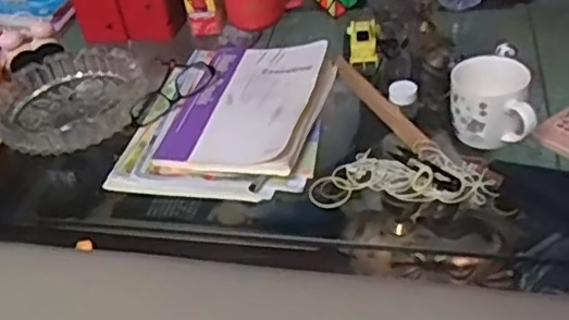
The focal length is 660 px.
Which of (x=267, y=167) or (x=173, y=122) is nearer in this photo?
(x=267, y=167)

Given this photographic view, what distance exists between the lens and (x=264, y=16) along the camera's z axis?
1075 mm

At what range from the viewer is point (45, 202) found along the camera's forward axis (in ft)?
3.136

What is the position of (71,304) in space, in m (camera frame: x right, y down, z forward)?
(-0.280, 0.189, 0.855)

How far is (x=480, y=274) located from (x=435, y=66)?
575 mm

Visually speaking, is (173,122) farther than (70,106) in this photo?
No

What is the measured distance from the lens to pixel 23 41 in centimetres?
98.8

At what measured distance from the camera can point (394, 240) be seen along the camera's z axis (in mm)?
905

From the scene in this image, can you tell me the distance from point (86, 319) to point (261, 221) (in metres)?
0.357

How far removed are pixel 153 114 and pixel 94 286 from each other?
24.7 cm

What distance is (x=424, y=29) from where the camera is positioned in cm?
142.0

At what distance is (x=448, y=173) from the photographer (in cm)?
75.3

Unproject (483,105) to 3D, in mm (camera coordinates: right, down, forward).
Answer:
(214, -59, 732)

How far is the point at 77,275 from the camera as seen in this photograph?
85.8cm

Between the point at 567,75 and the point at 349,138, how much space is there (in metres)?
0.849

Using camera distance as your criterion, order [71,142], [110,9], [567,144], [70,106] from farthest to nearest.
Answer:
[110,9]
[70,106]
[71,142]
[567,144]

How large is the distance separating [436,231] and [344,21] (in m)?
0.414

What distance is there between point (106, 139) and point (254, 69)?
0.756ft

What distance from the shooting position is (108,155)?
89.0 centimetres

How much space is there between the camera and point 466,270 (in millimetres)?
845

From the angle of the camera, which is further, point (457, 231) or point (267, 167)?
point (457, 231)

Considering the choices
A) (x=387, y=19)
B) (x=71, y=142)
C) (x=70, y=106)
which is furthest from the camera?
(x=387, y=19)

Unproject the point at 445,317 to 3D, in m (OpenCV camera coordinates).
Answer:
(0.159, 0.155, 0.665)
